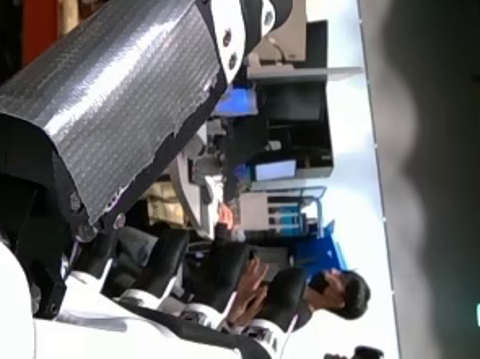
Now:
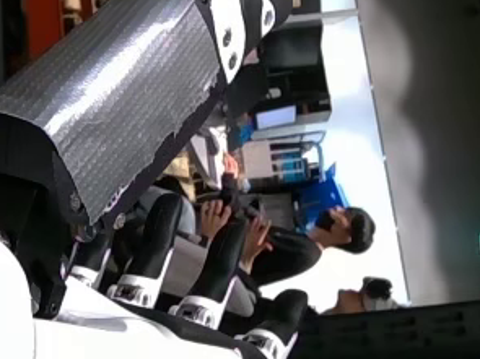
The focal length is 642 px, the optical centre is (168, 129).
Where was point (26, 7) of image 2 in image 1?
[23, 40]
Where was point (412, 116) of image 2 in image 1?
[414, 179]
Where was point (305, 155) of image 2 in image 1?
[303, 209]
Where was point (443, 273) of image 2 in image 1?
[438, 342]
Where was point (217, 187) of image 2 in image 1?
[209, 237]
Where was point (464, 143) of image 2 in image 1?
[466, 210]
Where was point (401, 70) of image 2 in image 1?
[406, 132]
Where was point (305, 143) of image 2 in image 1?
[304, 198]
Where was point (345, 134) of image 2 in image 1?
[346, 191]
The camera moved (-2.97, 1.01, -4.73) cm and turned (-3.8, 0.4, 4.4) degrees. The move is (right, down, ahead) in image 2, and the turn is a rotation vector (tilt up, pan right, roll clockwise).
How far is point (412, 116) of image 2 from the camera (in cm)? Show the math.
Same point in image 1: (414, 179)
Lens distortion: small
Corrected for the turn = (414, 179) rotated by (3.8, -0.4, -4.4) degrees = (410, 118)
Shift in x = 410 − 412 = -2 px, too small to triangulate
Estimated depth ≈ 550.2 cm
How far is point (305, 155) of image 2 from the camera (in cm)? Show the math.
Same point in image 1: (303, 209)
Lens distortion: small
Corrected for the turn = (303, 209) rotated by (3.8, -0.4, -4.4) degrees = (302, 156)
Shift in x = 302 − 305 = -3 px, too small to triangulate
Estimated depth ≈ 548.7 cm
